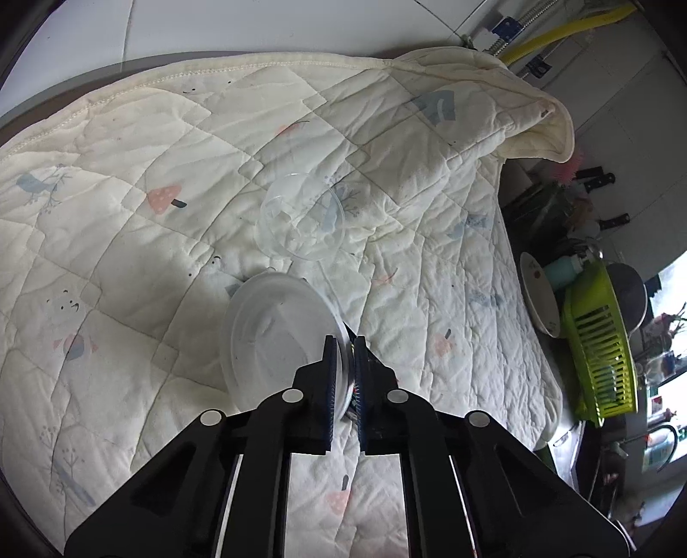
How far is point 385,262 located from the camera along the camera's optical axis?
0.265 metres

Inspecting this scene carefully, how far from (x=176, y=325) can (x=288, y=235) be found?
11.6 centimetres

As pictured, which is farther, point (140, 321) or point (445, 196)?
point (445, 196)

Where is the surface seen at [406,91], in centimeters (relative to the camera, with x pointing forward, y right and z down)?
(20.8, 6.0, -18.2)

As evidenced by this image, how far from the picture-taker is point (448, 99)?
8.03 inches

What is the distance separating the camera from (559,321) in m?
0.422

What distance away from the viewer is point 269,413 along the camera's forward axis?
0.229 feet

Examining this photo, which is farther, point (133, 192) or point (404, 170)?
point (404, 170)

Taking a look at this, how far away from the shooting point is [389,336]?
0.748 ft

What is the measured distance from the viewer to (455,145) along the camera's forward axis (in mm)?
215

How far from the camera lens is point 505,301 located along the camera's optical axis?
0.345 metres

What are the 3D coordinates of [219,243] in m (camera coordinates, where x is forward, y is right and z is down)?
(0.184, -0.096, -0.026)

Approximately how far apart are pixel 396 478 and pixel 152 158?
0.311 meters

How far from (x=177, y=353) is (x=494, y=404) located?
0.327m

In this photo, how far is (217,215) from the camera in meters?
0.185

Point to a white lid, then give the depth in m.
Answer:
(279, 339), 0.162 m

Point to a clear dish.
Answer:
[302, 216]

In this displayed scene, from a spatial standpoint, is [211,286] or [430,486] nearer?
[430,486]

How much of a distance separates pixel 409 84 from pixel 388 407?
270mm
